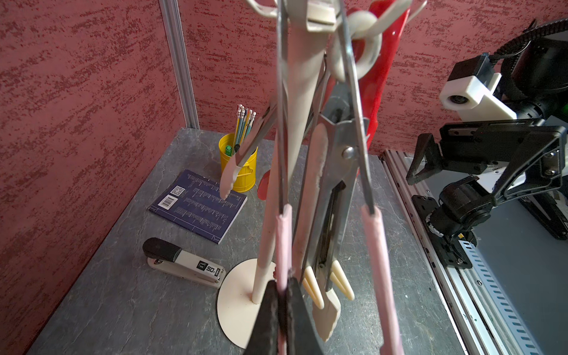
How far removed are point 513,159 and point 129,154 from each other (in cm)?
64.7

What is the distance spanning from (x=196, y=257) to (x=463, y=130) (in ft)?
1.526

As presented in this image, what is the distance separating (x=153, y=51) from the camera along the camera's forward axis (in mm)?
484

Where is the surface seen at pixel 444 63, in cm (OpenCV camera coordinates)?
(46.2, -30.0, 56.4)

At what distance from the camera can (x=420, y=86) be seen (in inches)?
23.92

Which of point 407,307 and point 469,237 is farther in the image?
point 469,237

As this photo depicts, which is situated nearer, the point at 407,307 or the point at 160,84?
the point at 407,307

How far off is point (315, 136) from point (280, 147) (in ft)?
0.068

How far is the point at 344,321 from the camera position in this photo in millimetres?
367

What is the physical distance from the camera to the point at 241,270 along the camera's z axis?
1.303 ft

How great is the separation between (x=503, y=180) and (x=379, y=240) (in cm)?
25.1

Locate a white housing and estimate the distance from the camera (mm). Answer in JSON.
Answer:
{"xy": [473, 95], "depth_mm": 223}

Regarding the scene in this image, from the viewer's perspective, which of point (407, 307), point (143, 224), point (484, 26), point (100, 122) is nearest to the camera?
point (100, 122)

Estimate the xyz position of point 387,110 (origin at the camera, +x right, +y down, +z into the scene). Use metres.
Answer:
(0.351, -0.204, 0.664)

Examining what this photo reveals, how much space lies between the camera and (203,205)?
1.576 feet

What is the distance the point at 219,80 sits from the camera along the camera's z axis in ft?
2.086

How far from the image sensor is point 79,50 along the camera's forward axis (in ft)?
1.015

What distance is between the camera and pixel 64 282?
34.1 cm

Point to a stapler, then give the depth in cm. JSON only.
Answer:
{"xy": [184, 264], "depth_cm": 35.2}

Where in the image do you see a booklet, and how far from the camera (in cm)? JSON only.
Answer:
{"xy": [200, 206], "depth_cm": 47.7}
